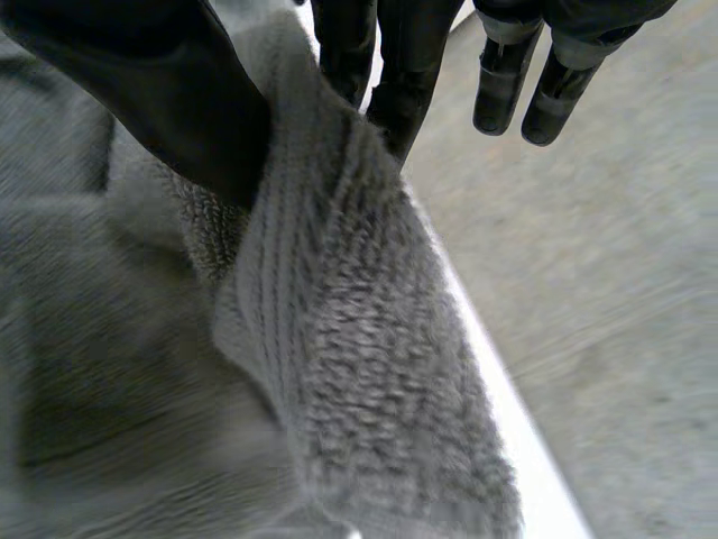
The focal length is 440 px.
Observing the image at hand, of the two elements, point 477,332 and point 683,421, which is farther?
point 477,332

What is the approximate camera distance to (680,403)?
506 mm

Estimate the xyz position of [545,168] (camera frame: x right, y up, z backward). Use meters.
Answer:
(0.284, 0.144, -0.655)

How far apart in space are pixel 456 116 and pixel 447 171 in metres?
0.101

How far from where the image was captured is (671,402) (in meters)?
0.512

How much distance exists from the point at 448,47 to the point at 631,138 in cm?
37.3

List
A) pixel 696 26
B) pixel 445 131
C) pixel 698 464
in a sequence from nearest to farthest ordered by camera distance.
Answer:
1. pixel 698 464
2. pixel 696 26
3. pixel 445 131

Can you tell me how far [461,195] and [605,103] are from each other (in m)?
0.239

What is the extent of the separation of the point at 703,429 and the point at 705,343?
0.096 m

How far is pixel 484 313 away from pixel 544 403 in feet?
0.488

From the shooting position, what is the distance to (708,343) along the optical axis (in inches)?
19.77

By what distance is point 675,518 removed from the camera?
1.605 ft

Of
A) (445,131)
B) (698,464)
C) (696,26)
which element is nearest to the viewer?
(698,464)

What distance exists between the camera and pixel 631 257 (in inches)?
22.28

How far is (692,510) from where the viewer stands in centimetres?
48.2

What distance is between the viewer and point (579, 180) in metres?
0.623

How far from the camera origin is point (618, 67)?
2.037 ft

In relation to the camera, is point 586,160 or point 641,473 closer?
point 641,473

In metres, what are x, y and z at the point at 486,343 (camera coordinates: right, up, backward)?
(0.188, -0.110, -0.632)

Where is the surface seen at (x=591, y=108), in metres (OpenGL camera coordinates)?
(0.341, 0.227, -0.632)

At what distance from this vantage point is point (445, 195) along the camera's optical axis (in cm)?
74.7

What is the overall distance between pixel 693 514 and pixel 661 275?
0.268 metres
